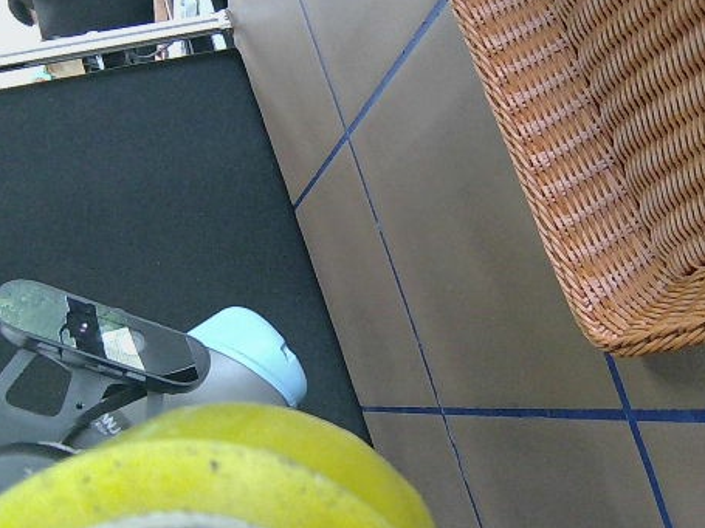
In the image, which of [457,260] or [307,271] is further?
[307,271]

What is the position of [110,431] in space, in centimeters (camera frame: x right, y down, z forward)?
(-11.2, 7.7, 33.3)

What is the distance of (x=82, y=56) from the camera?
130.9 centimetres

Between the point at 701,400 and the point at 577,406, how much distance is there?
0.529 ft

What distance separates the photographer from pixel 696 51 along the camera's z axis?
411mm

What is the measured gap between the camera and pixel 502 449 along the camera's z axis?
2.680ft

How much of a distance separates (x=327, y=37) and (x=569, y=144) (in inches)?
21.40

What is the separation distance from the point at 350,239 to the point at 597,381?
565 millimetres

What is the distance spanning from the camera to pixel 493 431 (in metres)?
0.826

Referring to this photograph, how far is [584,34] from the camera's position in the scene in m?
0.492

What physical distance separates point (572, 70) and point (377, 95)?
38.6cm

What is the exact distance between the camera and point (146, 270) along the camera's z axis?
130.9 cm

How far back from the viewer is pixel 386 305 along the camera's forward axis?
3.428ft

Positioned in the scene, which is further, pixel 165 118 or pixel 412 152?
pixel 165 118

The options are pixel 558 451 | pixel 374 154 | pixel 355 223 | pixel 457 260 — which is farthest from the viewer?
pixel 355 223

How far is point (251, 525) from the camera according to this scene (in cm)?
10.2

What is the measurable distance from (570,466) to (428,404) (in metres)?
0.333

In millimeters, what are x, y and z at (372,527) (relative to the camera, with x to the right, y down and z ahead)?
(3, 38, 102)

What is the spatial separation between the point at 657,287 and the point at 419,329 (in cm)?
49.4

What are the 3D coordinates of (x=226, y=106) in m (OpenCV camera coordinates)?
(-0.241, -0.304, 1.393)

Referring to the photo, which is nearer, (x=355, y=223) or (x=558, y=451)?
(x=558, y=451)

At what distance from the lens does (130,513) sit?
10.4 cm

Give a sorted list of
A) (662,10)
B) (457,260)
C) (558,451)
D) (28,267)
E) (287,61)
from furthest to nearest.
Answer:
(28,267) → (287,61) → (457,260) → (558,451) → (662,10)
